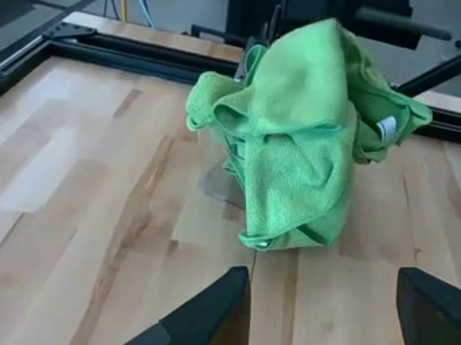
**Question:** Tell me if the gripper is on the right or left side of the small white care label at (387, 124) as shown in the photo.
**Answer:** left

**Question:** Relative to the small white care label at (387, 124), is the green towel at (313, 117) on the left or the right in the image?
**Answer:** left

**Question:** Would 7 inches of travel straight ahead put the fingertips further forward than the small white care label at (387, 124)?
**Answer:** no

